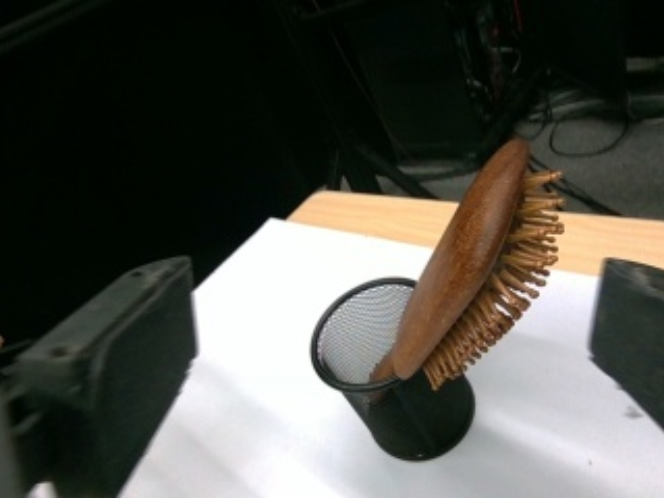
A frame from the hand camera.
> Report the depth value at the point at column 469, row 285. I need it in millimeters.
Around 164 mm.
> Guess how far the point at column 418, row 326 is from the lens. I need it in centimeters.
Around 20.2 cm.
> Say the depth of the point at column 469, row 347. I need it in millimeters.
Around 188 mm.
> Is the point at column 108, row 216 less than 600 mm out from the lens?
Nope.
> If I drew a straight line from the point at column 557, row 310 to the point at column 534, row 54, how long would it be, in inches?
Around 73.9 in.
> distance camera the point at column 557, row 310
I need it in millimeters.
Around 350 mm.
